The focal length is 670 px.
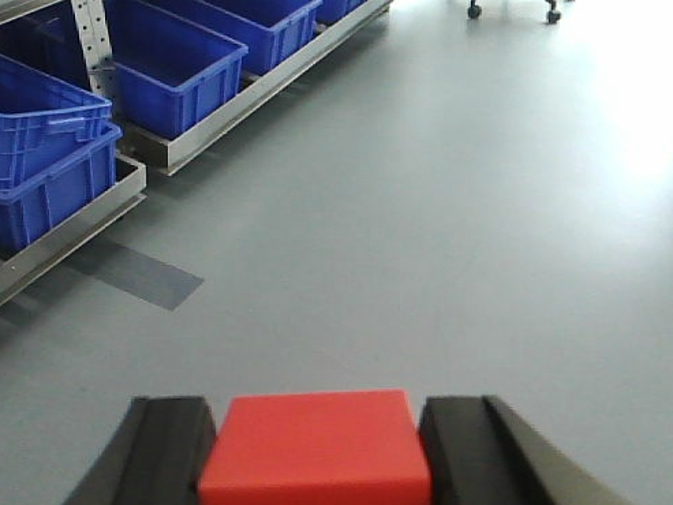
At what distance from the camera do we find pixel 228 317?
1.592 m

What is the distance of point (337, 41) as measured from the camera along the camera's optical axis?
254.2cm

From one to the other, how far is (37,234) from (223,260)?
0.480 meters

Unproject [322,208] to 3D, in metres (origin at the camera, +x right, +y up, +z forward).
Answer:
(-0.040, 0.130, 1.958)

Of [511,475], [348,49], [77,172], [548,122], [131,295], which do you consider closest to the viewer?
[511,475]

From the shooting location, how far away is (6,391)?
1.409 metres

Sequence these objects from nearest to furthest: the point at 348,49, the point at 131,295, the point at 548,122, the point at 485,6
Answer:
the point at 131,295 < the point at 548,122 < the point at 348,49 < the point at 485,6

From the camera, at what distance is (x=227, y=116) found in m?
1.998

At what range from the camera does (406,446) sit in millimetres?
106

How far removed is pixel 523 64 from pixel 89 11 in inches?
70.97

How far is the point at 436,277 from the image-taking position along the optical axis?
172.0 centimetres

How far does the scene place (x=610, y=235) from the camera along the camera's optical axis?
1.871 m

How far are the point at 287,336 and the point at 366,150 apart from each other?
34.71 inches

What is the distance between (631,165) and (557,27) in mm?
1198

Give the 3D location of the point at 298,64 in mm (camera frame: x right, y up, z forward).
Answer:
(-130, 636, 2290)

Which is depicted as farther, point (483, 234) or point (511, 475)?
point (483, 234)

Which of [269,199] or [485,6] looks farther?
[485,6]

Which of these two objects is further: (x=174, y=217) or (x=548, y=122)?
(x=548, y=122)

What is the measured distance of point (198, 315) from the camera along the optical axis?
62.79 inches

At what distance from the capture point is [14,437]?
51.87 inches

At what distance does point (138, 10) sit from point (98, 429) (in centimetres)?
129.9

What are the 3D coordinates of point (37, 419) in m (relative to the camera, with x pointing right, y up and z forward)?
(-0.606, -0.340, 1.354)

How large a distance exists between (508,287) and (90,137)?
105.2cm
